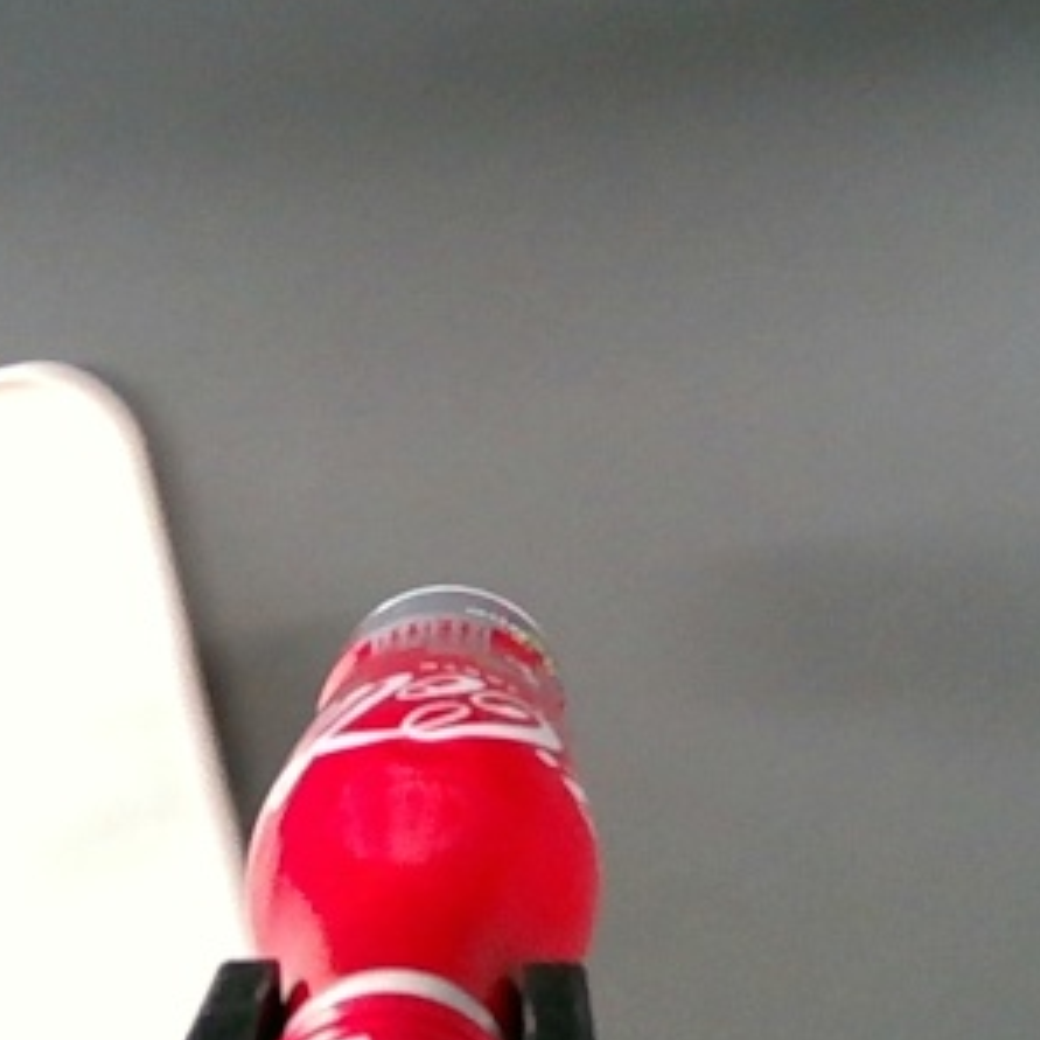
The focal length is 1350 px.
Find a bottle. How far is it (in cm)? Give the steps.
Position in the image: (414, 842)
Endpoints: (273, 963), (578, 966)
Apparent size = √((578 − 273)² + (966 − 963)²) = 305 px
Actual size ≈ 3.3 cm
Depth = focal length × actual size ÷ apparent size = 1350 × 3.3 ÷ 305 = 14.6 cm
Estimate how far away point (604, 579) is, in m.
0.436
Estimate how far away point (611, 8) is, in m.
0.404
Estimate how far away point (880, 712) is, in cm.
44.0
